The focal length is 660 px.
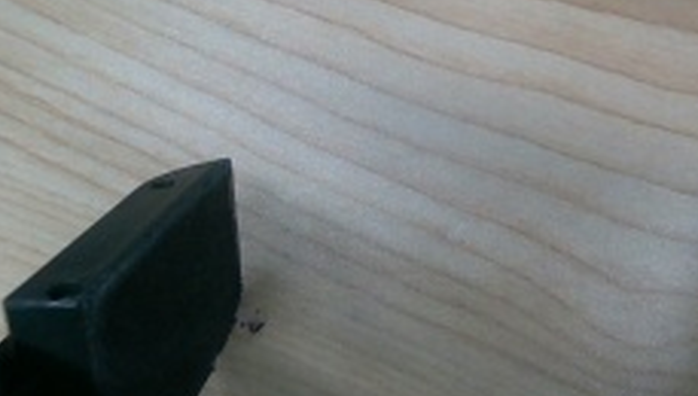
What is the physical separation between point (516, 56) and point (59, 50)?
0.281ft

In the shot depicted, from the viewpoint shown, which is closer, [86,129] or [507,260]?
[507,260]

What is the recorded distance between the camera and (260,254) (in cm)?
10.9

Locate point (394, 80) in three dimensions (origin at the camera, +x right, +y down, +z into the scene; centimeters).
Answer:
(0.9, -2.1, 11.9)

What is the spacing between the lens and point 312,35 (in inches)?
4.96

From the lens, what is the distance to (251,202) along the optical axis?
113 mm

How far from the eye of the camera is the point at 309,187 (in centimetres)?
11.2

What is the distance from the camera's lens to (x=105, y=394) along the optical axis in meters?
0.065

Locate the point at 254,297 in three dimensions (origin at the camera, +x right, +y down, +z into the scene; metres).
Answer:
(-0.014, 0.015, 0.106)

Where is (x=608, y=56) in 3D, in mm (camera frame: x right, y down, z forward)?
(48, -26, 115)

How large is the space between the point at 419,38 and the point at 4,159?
76 mm

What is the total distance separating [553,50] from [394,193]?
0.041 m

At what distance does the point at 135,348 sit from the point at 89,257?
0.40 inches

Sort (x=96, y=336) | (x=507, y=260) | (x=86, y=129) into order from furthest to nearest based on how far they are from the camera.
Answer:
(x=86, y=129) > (x=507, y=260) > (x=96, y=336)

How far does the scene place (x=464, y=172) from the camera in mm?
110

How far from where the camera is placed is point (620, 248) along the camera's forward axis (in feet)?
0.329

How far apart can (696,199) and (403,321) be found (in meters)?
0.051

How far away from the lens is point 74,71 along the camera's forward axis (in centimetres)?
12.9

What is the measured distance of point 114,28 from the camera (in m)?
0.133

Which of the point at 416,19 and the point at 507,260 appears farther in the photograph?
the point at 416,19

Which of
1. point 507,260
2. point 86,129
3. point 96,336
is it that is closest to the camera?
point 96,336

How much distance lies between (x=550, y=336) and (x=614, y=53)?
0.178 feet
